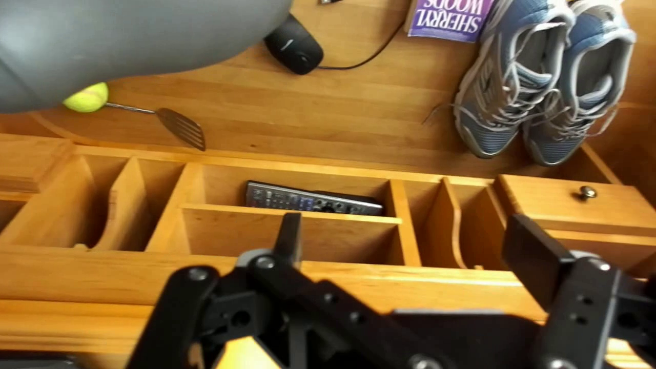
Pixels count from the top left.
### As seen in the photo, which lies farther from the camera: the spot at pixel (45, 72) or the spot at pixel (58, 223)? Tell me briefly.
Looks like the spot at pixel (58, 223).

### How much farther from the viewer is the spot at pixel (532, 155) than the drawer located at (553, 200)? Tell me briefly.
14.9 centimetres.

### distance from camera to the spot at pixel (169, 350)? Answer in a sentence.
It's about 8.0 centimetres away.

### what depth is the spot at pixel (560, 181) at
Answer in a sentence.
The camera is 52.6 centimetres from the spot at pixel (560, 181).

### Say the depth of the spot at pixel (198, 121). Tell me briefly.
Maybe 64.2 centimetres.

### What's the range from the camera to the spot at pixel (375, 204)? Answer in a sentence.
Its depth is about 52.0 centimetres.

